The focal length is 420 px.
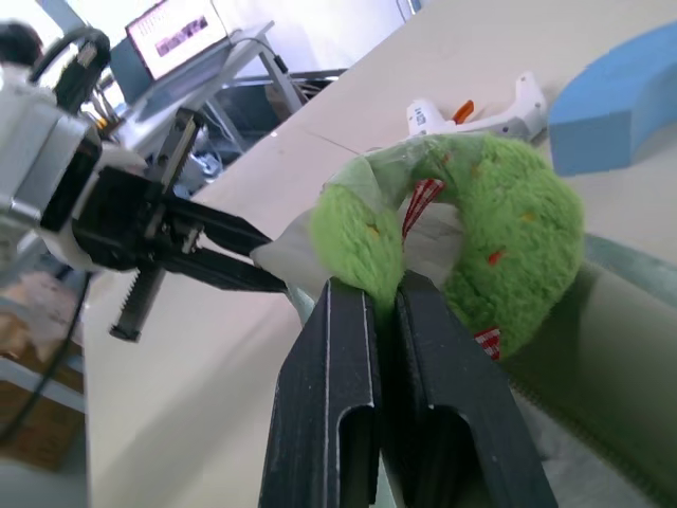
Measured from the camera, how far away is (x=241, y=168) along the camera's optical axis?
0.661m

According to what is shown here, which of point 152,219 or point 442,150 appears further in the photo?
point 152,219

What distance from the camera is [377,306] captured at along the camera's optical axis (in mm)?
75

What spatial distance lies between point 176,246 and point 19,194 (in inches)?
2.53

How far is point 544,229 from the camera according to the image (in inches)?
3.88

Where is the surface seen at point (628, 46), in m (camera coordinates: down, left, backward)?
(-0.143, -0.203, -0.283)

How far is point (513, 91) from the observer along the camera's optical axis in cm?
38.6

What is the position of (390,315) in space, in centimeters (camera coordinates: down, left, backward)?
(1.1, -1.1, -7.6)

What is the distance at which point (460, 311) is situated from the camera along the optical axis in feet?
0.344

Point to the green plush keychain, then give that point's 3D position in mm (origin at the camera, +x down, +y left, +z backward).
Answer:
[465, 227], at (-7, -34, -107)

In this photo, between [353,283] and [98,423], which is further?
[98,423]

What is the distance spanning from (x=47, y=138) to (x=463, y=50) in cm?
47.8

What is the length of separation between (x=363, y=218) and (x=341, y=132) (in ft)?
1.578

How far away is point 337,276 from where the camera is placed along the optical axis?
0.080 m

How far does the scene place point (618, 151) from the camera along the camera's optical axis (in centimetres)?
27.1

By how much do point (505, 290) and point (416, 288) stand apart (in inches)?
1.46

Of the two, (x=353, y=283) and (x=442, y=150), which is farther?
(x=442, y=150)

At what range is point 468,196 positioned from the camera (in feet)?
0.346
